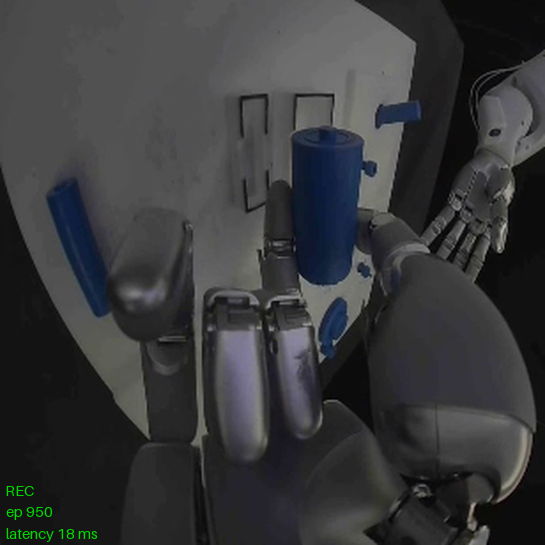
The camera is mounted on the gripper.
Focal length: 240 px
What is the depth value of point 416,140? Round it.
Approximately 33 cm.
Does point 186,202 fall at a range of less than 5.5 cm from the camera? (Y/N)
N.
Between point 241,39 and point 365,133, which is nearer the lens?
Point 241,39.
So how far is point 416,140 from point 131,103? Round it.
Approximately 41 cm.
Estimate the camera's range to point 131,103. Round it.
Approximately 9 cm.
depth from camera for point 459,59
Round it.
Approximately 37 cm.
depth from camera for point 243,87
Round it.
Approximately 12 cm.
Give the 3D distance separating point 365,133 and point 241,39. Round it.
Approximately 15 cm.
